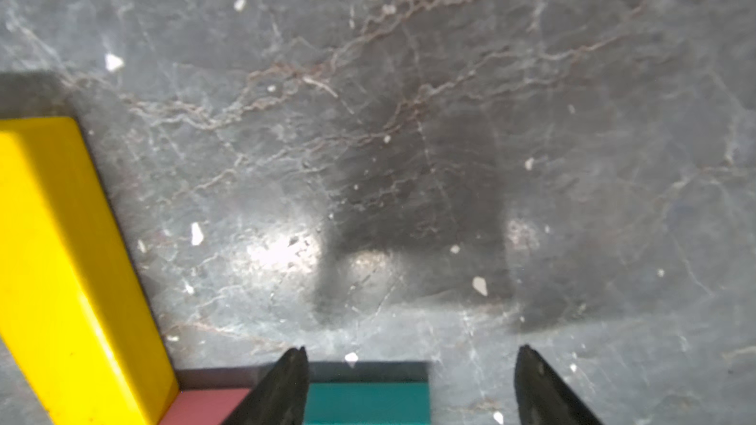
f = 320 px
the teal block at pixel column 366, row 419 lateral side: left
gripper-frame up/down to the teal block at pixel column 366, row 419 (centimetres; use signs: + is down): 2.3
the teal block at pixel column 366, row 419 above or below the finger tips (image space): below
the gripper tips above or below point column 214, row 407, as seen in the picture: above
